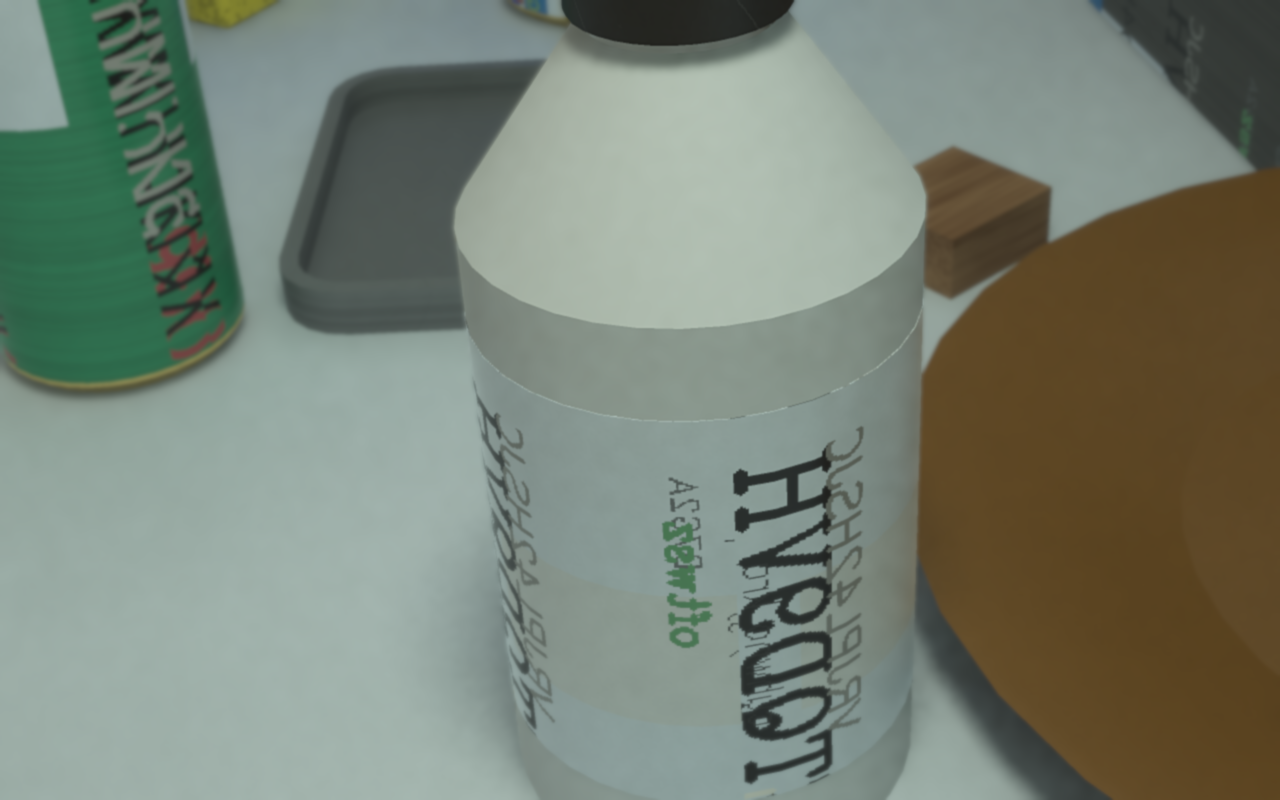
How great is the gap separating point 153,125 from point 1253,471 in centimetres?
22.0

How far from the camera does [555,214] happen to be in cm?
24.3

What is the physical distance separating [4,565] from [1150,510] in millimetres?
211

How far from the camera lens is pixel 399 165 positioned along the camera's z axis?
482mm

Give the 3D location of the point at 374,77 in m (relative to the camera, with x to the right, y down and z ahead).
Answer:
(-0.069, -0.084, 0.507)

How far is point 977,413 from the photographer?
14.17 inches

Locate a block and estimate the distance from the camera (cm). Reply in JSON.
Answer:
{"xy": [978, 219], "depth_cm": 41.9}

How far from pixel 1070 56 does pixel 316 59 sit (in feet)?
0.68

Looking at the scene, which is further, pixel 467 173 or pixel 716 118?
pixel 467 173

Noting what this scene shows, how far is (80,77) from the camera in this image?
0.37 m

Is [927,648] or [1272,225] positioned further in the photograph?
[1272,225]

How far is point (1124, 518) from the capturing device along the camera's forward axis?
34.4cm

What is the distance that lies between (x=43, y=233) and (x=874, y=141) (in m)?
0.20

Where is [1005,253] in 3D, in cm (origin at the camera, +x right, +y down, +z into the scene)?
(8.0, -3.2, 42.8)

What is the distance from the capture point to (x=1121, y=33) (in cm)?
52.5

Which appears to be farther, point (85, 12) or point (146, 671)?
point (85, 12)

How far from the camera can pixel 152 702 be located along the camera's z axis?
331 millimetres

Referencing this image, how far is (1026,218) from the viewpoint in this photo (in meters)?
0.43
